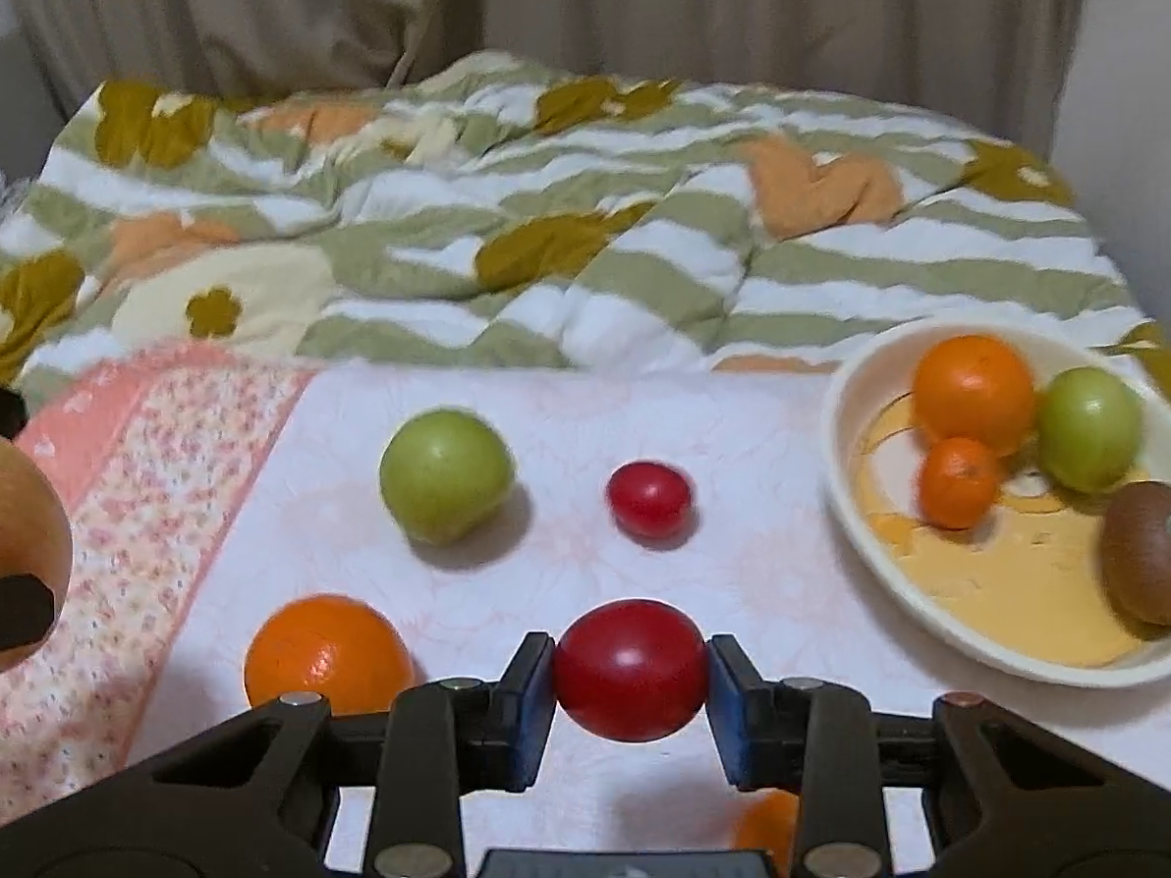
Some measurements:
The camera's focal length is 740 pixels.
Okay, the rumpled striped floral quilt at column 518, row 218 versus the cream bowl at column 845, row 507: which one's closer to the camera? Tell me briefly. Pretty sure it's the cream bowl.
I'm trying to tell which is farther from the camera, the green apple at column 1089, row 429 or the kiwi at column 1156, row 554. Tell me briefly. The green apple is further.
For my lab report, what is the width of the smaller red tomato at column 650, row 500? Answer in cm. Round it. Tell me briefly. I'd put it at 3 centimeters.
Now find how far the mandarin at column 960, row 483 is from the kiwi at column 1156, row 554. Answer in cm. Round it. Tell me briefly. ~9 centimeters
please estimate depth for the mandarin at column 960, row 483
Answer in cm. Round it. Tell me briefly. Estimated at 27 centimeters.
